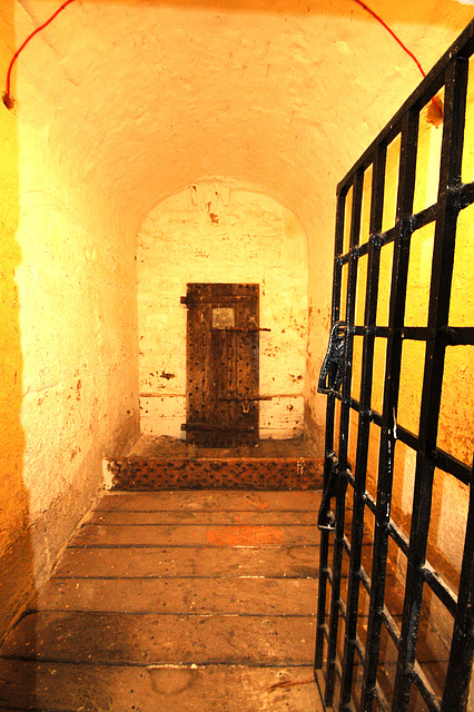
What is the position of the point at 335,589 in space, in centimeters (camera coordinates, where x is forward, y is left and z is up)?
(128, -36, -84)

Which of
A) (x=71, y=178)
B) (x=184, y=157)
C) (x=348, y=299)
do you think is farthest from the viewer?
(x=184, y=157)

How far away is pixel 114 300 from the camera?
3.42 meters

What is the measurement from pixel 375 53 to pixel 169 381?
3.57 metres

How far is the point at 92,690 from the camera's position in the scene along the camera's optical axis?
1.45 meters

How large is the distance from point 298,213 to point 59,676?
4.27 meters

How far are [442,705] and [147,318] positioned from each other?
411cm

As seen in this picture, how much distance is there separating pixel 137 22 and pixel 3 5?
0.63m

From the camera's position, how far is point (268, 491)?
295 centimetres

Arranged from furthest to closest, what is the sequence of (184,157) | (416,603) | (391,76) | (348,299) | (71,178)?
1. (184,157)
2. (71,178)
3. (391,76)
4. (348,299)
5. (416,603)

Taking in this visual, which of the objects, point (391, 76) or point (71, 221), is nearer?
point (391, 76)

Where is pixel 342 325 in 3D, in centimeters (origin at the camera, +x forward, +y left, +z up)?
(119, -36, 10)

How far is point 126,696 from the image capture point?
1.43 metres

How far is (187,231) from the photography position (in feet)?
14.0

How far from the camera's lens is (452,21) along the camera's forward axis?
1.43 metres

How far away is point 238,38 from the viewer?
1993mm

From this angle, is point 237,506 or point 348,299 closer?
point 348,299

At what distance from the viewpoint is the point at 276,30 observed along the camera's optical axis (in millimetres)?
1902

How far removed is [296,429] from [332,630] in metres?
3.24

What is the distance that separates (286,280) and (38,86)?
3032 millimetres

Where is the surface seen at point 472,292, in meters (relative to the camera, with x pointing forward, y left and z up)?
(1.45, -0.97, 0.26)

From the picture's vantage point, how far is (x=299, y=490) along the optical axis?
2953 millimetres
